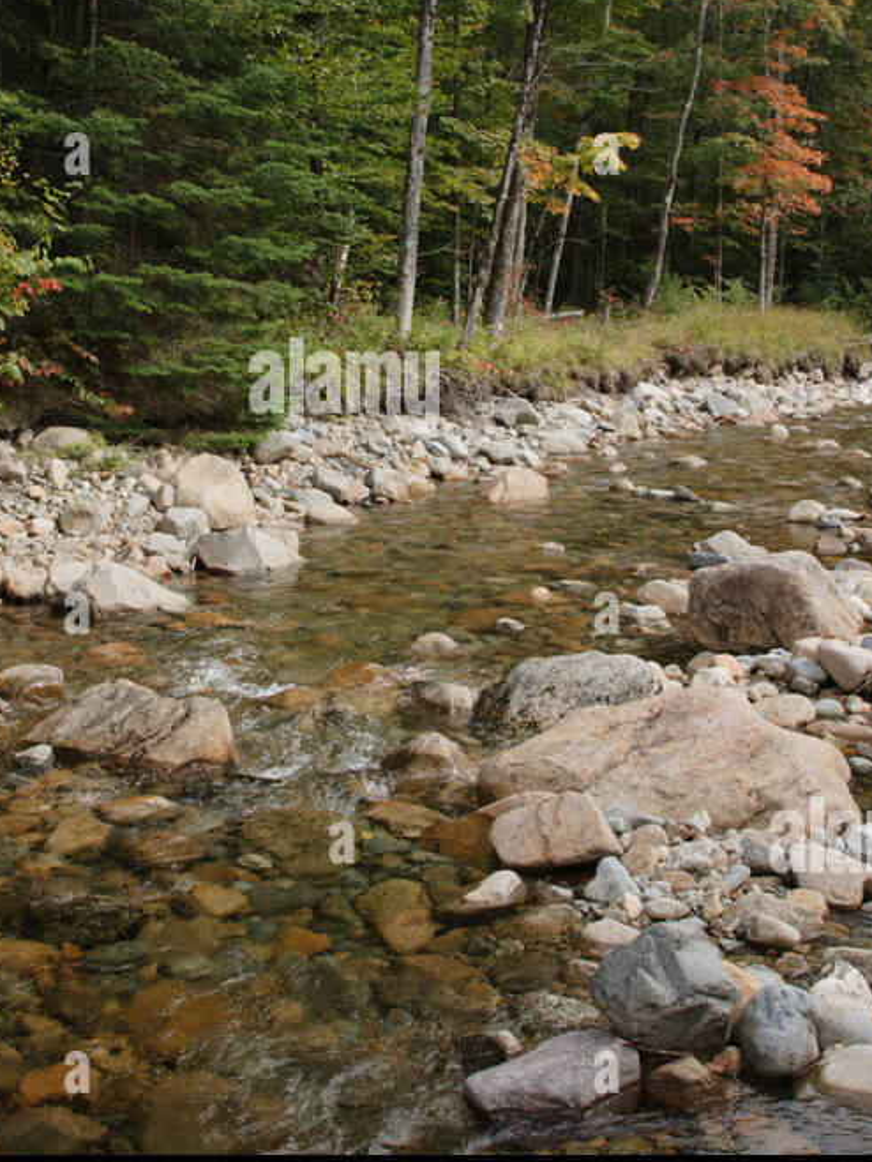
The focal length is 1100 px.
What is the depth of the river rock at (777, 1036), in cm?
344.5
